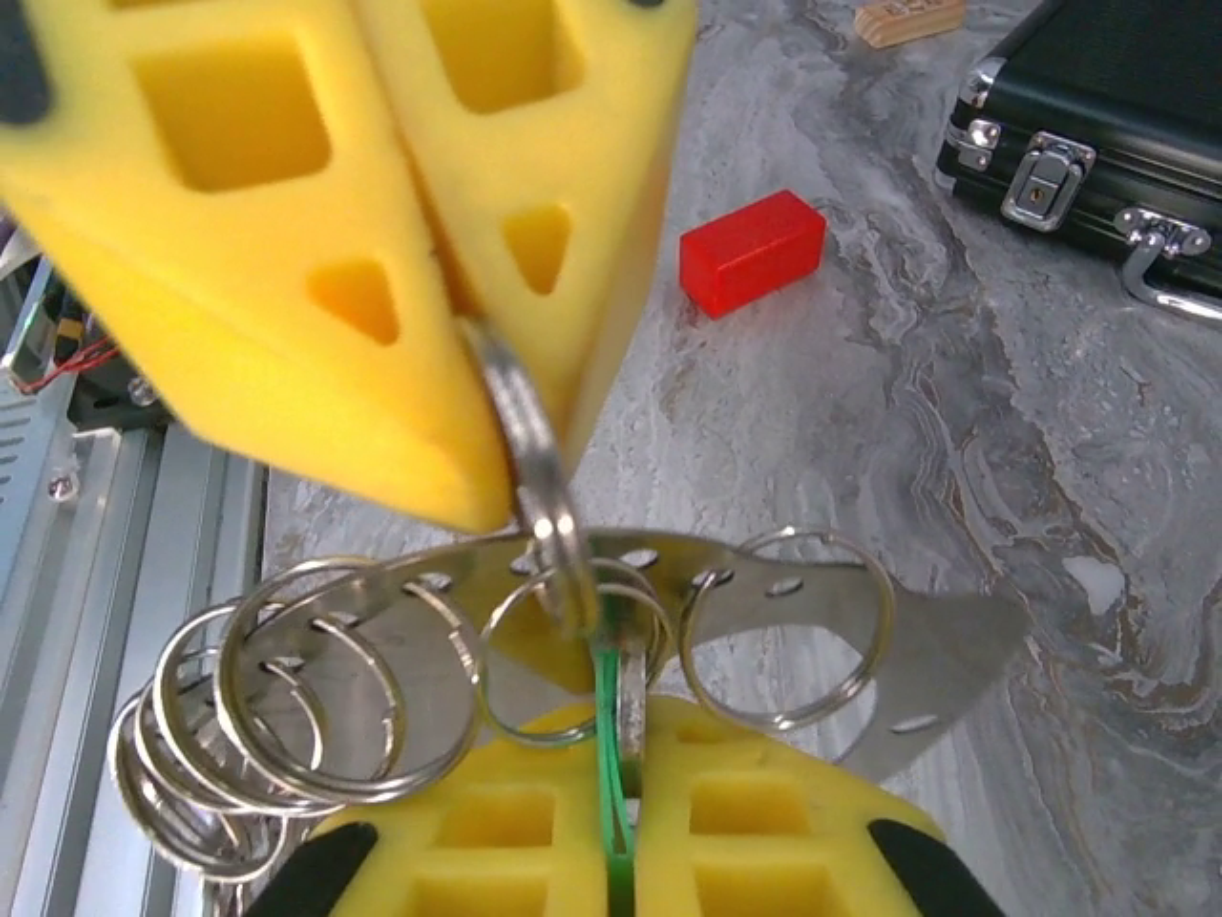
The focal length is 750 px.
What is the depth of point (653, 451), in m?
0.299
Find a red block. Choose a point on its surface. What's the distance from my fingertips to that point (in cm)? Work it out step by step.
Where the fingertips would meet: pixel (622, 741), depth ~ 9.3 cm
Red block: pixel (751, 249), depth ~ 32.1 cm
Ahead = object depth - fingertip depth = 32.1 - 9.3 = 22.8 cm
Right of the fingertips ~ 5.8 cm
Down from the fingertips ~ -12.6 cm
Straight-line distance = sqrt(ahead**2 + right**2 + down**2) = sqrt(22.8**2 + 5.8**2 + (-12.6)**2) = 26.7 cm
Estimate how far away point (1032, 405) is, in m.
0.300
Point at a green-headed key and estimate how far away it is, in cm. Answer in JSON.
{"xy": [606, 736], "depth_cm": 7.3}
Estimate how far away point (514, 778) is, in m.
0.072
